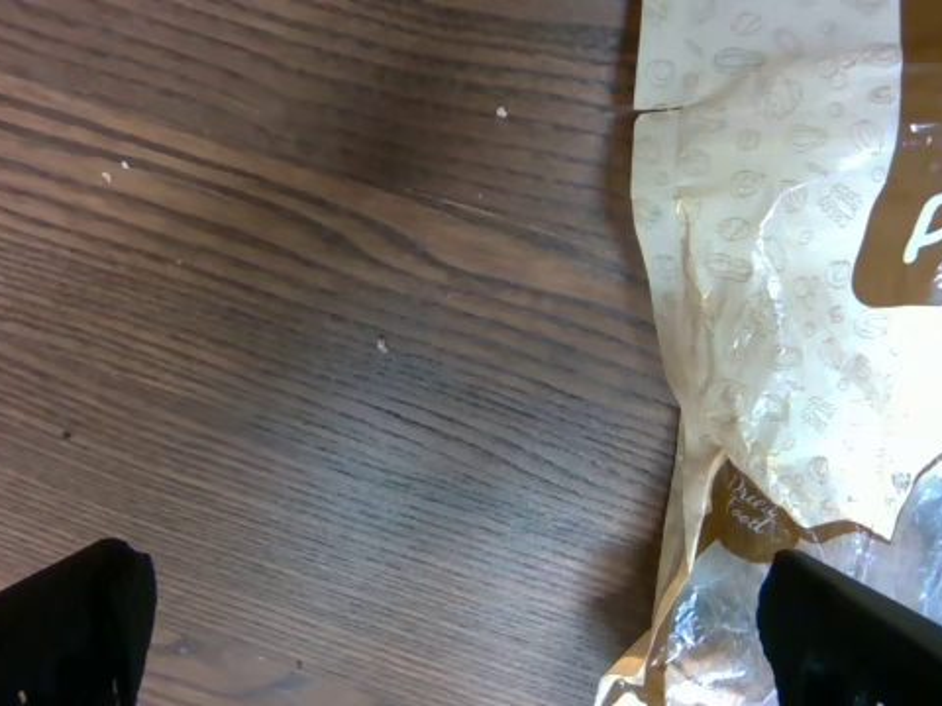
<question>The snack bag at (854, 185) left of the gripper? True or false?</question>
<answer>False.</answer>
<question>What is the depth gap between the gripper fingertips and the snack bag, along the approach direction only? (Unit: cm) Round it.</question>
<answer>4 centimeters.</answer>
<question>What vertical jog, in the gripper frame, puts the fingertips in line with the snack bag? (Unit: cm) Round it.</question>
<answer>Up: 5 centimeters.</answer>
